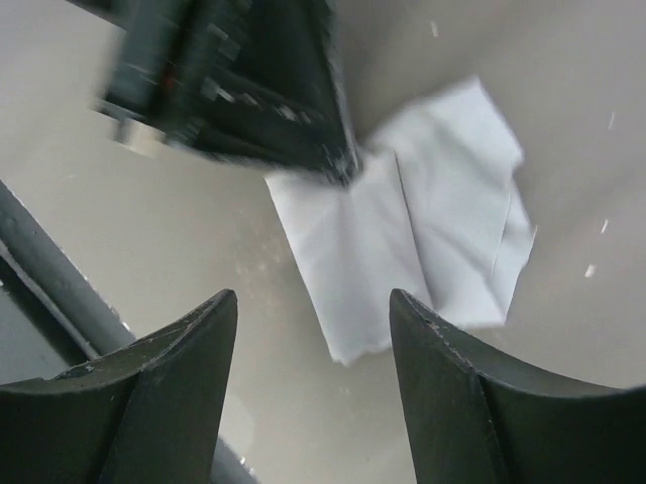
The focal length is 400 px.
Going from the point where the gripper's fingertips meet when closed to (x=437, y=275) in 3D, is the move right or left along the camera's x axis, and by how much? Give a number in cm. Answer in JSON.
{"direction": "right", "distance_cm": 5.7}

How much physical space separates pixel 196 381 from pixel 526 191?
0.524ft

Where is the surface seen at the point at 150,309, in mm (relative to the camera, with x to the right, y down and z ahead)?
(-91, 34, 207)

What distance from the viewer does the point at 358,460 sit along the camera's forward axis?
20.0cm

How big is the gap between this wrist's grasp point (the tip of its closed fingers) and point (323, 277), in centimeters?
2.9

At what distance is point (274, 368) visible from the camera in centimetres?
20.1

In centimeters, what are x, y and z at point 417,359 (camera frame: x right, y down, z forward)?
(2.6, 3.1, 10.9)

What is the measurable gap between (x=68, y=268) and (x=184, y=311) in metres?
0.073

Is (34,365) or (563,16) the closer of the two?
(563,16)

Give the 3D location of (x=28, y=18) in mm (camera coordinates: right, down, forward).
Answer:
(-151, -117, 202)

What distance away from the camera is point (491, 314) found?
18.2 centimetres

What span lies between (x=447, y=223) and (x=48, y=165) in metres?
0.207

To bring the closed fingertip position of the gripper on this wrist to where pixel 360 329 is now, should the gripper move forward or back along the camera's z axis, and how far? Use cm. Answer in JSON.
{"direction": "forward", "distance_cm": 2.8}

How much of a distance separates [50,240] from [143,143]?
150mm

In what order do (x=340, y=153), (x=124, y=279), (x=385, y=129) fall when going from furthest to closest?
(x=124, y=279)
(x=385, y=129)
(x=340, y=153)

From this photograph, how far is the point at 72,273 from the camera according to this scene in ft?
0.708

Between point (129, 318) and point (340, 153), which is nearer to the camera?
point (340, 153)

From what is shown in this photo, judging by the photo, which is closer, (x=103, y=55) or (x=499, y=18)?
(x=499, y=18)

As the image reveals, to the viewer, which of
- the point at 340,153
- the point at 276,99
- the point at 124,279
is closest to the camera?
the point at 276,99

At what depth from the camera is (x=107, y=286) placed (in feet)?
0.686

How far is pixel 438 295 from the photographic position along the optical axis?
0.609 ft

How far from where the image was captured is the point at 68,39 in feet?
0.657

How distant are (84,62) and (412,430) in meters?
0.226

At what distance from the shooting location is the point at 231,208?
197mm

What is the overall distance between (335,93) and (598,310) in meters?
0.153

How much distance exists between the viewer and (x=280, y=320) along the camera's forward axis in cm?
19.9

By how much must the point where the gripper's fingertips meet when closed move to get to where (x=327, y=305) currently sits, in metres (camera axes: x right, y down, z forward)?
(0.006, 0.007, 0.028)
